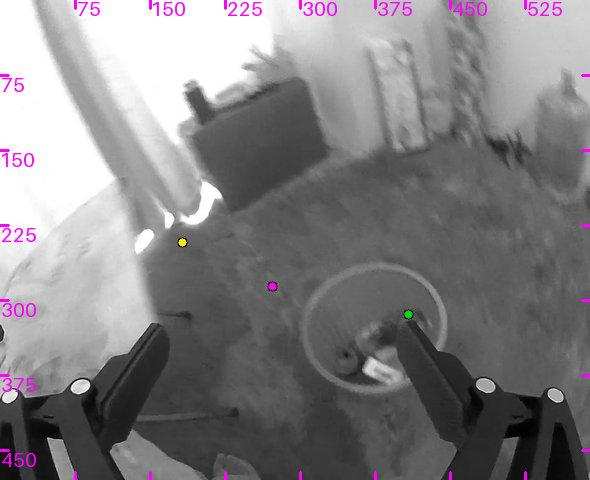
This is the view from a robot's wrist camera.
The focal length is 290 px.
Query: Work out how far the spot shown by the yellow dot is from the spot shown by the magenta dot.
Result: 55.1 centimeters
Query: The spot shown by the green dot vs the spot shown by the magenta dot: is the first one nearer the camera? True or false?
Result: True
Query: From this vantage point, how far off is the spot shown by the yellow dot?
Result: 117.4 centimeters
